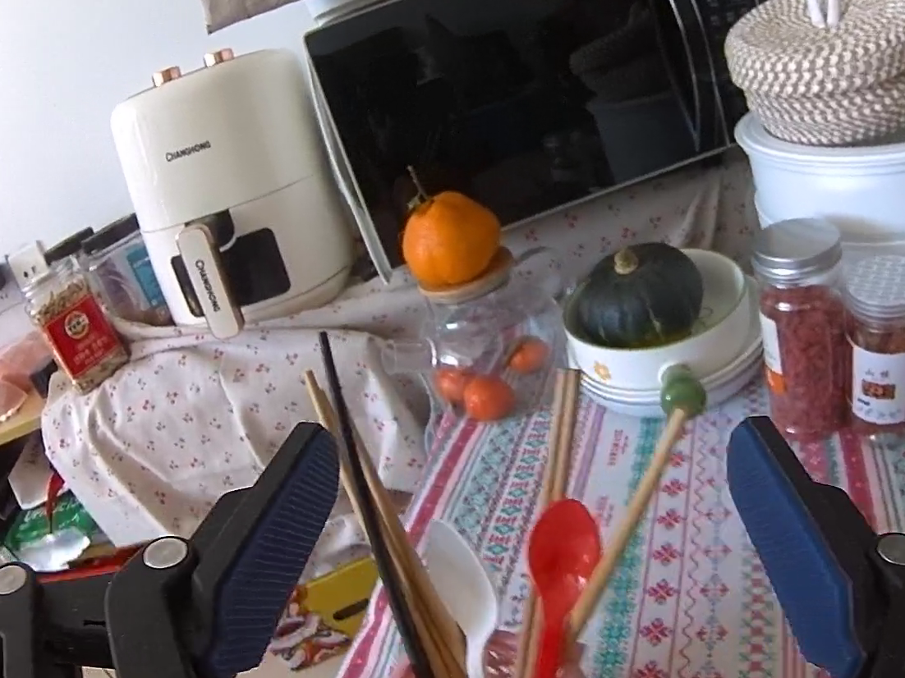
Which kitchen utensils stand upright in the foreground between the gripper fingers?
Chopsticks, a red spoon, a white spoon and a green-tipped stick

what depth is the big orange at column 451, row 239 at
46.7 centimeters.

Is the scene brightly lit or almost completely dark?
Brightly lit

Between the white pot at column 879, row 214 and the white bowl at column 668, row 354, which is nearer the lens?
The white pot.

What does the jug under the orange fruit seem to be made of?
Clear glass or clear plastic

